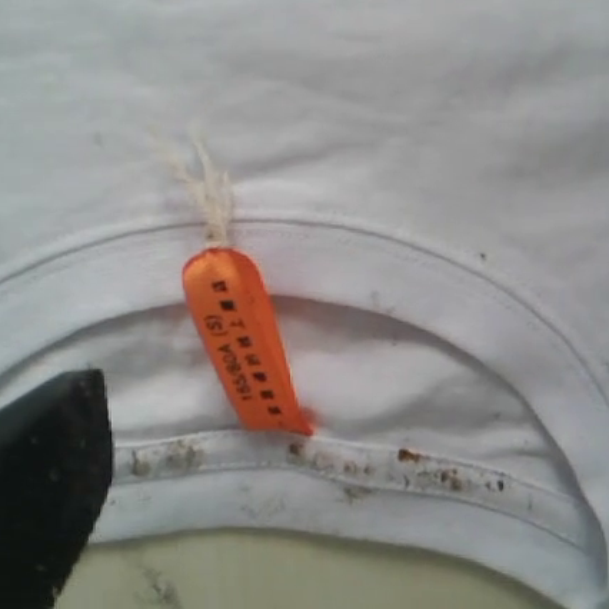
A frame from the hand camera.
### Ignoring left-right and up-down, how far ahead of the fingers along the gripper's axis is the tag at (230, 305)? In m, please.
Something like 0.034 m.

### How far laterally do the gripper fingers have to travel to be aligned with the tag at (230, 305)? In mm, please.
Around 34 mm left.

